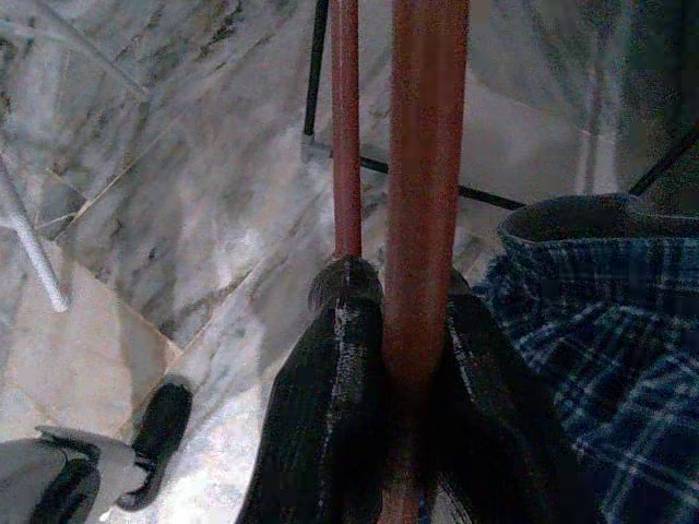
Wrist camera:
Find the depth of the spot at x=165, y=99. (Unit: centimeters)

80.2 cm

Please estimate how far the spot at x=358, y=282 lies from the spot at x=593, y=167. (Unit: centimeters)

91.1 cm

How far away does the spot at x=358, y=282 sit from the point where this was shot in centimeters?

8.2 cm

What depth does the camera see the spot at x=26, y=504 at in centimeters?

33.4 cm

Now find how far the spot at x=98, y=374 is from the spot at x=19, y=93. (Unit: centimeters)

52.8 cm

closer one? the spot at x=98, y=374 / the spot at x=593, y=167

the spot at x=98, y=374

